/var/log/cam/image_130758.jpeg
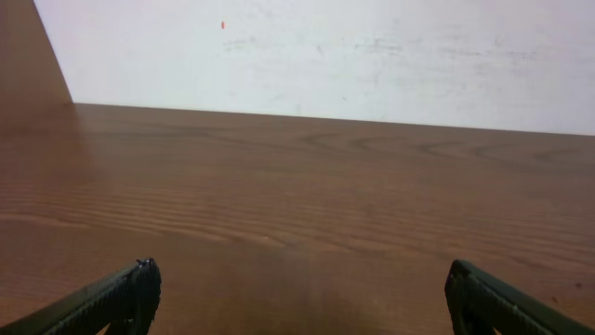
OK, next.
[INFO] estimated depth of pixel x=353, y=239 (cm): 33
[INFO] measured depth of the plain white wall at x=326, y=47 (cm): 55
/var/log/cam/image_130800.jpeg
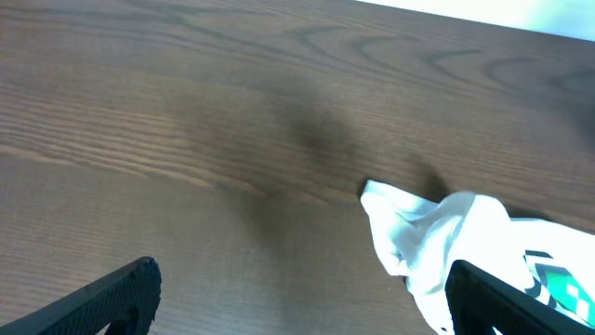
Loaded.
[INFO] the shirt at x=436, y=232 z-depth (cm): 26
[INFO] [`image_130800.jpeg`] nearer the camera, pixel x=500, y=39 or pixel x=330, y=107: pixel x=330, y=107
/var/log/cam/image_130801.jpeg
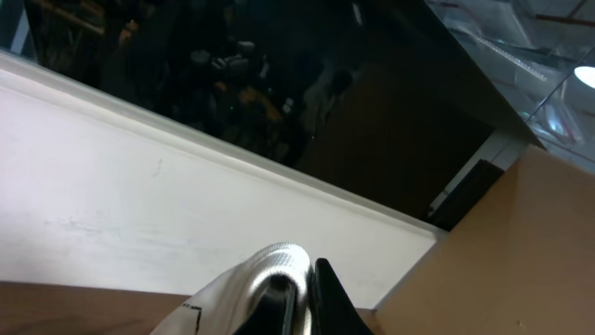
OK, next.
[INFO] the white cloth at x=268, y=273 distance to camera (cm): 8
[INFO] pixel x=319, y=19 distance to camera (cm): 62
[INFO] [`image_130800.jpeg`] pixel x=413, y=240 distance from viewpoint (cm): 32
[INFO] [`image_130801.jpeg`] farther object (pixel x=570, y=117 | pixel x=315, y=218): pixel x=570, y=117
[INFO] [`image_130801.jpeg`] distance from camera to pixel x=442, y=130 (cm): 93
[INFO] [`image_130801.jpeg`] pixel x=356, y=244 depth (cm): 86
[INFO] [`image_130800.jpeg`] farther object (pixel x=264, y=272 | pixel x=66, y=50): pixel x=66, y=50
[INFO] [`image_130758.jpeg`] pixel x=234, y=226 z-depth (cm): 34
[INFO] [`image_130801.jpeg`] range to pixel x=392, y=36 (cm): 70
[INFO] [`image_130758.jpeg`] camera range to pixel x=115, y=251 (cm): 31
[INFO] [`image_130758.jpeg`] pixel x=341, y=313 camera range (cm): 26
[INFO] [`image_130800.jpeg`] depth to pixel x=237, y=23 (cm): 45
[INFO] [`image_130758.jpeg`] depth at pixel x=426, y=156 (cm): 50
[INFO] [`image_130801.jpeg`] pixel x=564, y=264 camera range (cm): 72
